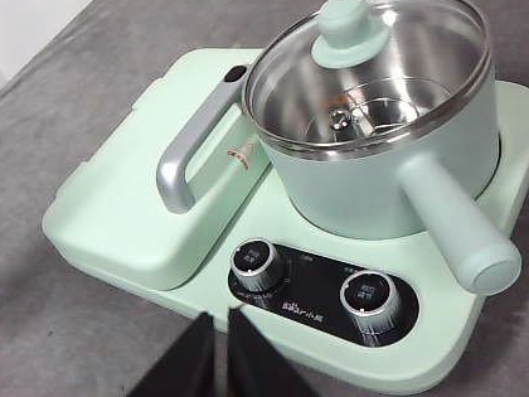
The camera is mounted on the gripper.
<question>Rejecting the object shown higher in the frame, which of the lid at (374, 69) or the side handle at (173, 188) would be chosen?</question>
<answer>the side handle</answer>
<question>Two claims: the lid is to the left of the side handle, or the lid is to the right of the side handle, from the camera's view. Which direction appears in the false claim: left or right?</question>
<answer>left</answer>
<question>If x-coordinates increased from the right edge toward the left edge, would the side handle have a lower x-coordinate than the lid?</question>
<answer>no</answer>
